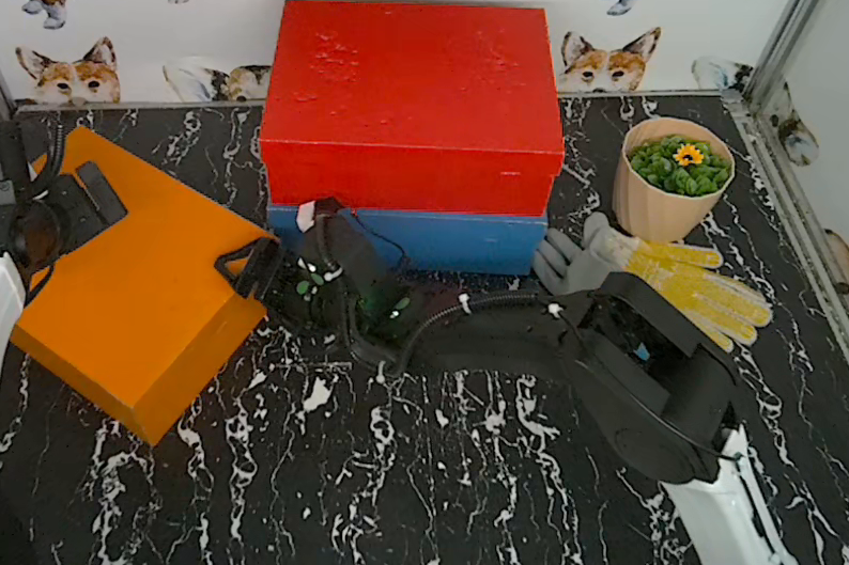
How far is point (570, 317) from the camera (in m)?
0.601
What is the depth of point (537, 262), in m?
1.027
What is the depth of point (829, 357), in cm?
95.7
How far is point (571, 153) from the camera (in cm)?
117.5
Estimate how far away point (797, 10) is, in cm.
113.2
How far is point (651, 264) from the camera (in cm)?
101.9
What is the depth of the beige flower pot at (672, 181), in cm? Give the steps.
Physical size ≈ 13.6 cm
Opposite edges: (615, 172), (729, 190)
Size in pixels = √((729 − 615)² + (190 − 172)²) = 115 px
Focal length ≈ 800 px
Depth = focal length × physical size / size in pixels = 800 × 13.6 / 115 = 94.6 cm
